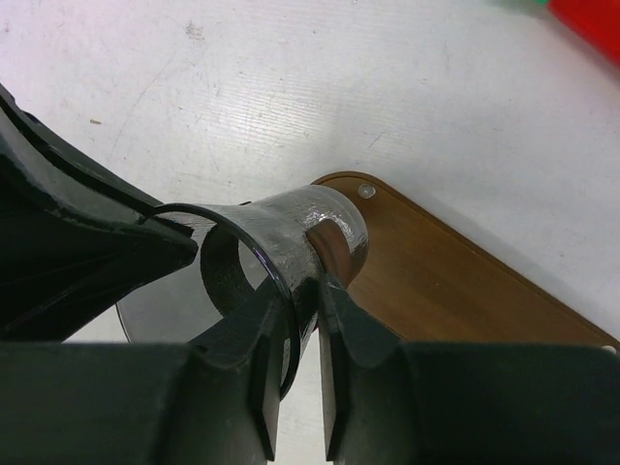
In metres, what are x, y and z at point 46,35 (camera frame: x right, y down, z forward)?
(-0.249, -0.186, 0.359)

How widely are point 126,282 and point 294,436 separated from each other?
1.026 feet

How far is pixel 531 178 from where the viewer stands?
11.96 inches

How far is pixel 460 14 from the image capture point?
293 mm

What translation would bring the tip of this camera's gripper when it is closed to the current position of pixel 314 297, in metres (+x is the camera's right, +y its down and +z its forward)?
(0.005, 0.006, -0.007)

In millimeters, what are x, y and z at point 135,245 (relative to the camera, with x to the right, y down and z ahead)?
(-58, 5, 128)

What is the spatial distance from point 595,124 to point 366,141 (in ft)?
0.571

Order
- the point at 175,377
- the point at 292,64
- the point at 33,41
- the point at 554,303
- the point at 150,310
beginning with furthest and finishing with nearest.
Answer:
the point at 33,41, the point at 292,64, the point at 554,303, the point at 150,310, the point at 175,377

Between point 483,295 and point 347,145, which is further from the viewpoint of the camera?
point 347,145

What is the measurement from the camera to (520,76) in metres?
0.293

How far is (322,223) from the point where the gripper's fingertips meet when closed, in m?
0.037

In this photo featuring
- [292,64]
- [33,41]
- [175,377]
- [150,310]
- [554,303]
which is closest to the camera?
[175,377]

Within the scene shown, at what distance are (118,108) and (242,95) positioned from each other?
124mm

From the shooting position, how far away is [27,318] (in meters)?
0.110

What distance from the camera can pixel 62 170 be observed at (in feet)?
0.345

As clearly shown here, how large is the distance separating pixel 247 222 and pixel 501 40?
0.274 m

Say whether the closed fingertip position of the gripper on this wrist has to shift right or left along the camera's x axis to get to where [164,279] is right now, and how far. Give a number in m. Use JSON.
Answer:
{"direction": "left", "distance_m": 0.065}

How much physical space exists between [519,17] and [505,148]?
98 mm

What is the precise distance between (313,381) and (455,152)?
0.246m

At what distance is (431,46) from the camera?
301mm

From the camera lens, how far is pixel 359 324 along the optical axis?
0.296ft

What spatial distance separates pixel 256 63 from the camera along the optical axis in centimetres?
32.8

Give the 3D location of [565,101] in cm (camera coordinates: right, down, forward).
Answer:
(19.8, -10.0, 29.0)

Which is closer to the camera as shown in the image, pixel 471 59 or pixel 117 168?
pixel 471 59

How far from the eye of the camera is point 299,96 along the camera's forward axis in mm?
326

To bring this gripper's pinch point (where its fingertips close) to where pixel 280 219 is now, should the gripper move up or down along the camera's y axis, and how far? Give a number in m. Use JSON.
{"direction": "up", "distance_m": 0.023}

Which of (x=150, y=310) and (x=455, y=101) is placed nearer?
(x=150, y=310)
